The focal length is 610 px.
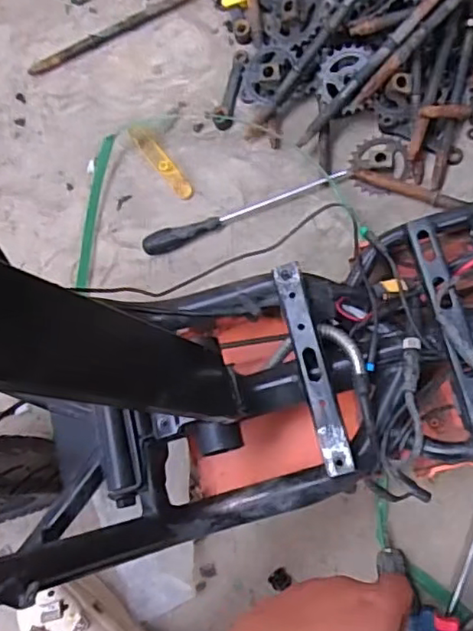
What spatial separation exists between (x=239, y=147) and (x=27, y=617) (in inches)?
28.36

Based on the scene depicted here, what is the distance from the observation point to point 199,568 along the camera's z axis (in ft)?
2.634

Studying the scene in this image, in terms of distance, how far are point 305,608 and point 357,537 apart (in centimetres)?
46.8

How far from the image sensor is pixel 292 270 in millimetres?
553

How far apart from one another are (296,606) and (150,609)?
21.96 inches

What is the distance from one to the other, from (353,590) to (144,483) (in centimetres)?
23.4

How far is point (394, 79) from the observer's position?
846 mm

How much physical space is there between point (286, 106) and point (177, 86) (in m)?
0.196

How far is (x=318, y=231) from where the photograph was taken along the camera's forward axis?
89.4 centimetres

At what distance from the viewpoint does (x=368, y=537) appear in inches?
29.81

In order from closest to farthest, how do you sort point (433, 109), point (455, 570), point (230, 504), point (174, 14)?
point (230, 504) → point (455, 570) → point (433, 109) → point (174, 14)

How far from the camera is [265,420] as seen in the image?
617mm

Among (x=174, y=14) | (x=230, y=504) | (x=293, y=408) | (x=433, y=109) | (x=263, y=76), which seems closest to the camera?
(x=230, y=504)

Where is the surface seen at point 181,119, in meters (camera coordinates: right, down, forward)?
(-0.086, -0.308, 0.996)

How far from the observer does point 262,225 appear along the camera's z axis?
0.919 meters

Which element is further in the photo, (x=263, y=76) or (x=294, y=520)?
(x=263, y=76)

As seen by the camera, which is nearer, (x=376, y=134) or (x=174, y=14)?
(x=376, y=134)

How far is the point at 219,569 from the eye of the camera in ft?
2.638

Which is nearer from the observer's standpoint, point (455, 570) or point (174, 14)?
point (455, 570)

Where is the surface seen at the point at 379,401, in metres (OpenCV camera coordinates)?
(0.128, 0.077, 0.536)

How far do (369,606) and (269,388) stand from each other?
23.6 cm

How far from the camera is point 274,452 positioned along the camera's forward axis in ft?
2.007

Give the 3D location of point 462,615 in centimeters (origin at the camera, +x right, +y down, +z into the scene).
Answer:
(27.8, 36.9, 71.7)
